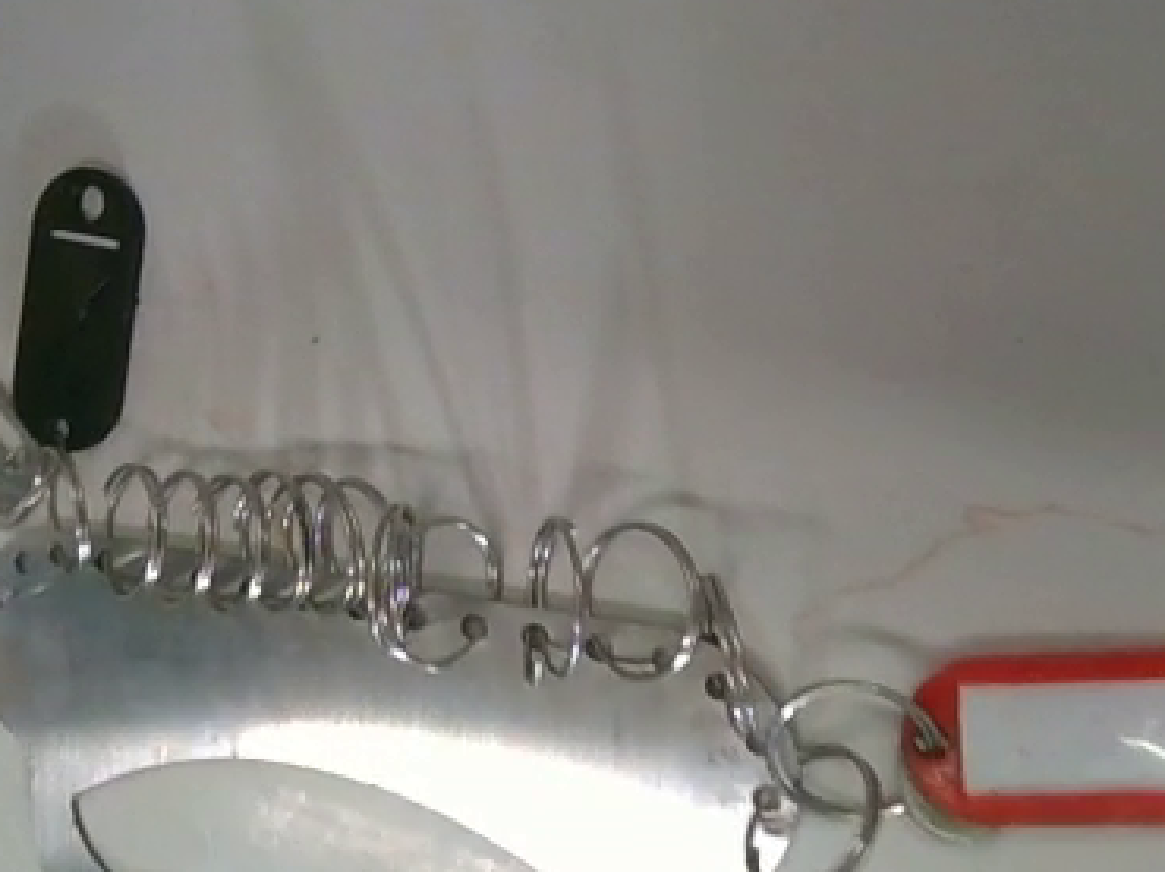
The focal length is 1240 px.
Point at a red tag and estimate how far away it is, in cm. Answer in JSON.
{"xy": [1122, 735], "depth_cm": 16.0}
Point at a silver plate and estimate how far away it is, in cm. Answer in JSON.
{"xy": [599, 775], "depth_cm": 18.8}
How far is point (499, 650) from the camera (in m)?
0.191
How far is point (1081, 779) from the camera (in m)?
0.162
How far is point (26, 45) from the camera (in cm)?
21.2
